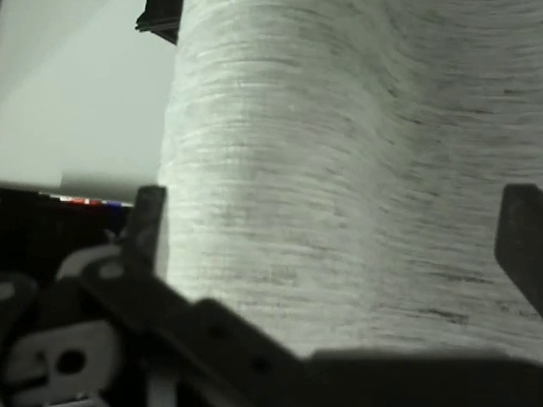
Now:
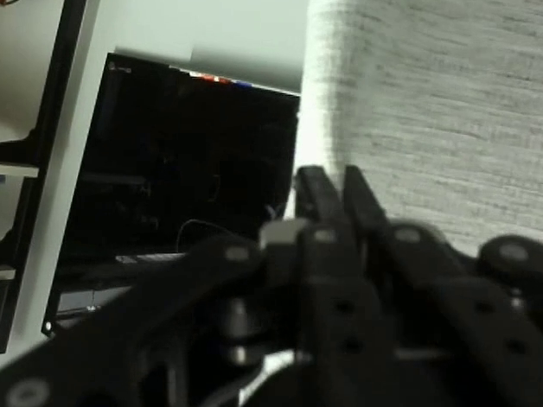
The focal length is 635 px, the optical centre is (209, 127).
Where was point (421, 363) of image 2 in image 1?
on the gripper
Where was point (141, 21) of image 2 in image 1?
[10, 151]
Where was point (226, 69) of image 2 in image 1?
[96, 191]
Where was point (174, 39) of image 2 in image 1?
[43, 167]
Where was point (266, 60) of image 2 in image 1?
[134, 179]
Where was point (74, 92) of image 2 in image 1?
out of view
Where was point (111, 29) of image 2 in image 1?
out of view
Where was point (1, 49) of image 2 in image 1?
out of view
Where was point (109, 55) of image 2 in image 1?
out of view
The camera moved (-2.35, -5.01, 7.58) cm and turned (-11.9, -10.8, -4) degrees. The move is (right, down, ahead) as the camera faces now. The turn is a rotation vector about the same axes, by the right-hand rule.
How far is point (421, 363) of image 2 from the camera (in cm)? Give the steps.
In image 1: it moves with the camera, so can't triangulate
Depth by eye ~ 9.6 cm
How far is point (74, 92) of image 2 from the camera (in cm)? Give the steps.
In image 1: out of view, so can't triangulate
Depth by eye ~ 234.1 cm
